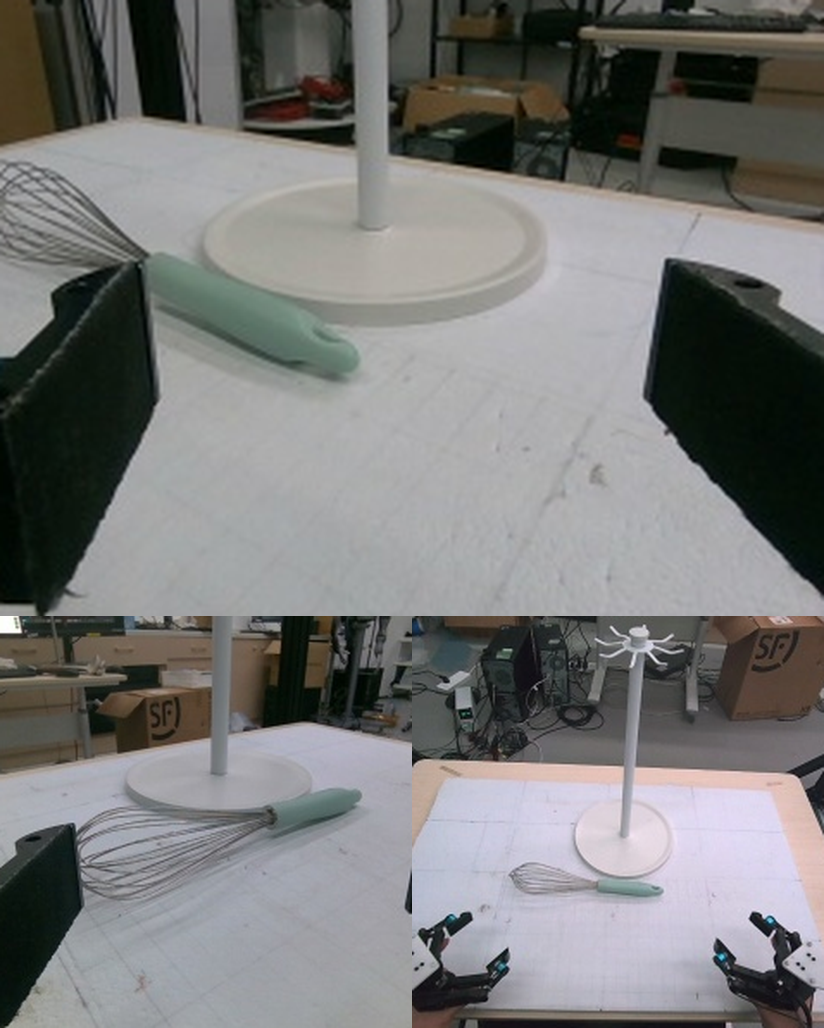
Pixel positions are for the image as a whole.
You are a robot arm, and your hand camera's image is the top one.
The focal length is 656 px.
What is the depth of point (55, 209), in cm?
48.2
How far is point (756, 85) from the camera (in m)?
2.23
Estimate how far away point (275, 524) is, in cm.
20.6
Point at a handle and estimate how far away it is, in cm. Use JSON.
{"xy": [244, 311], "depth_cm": 29.3}
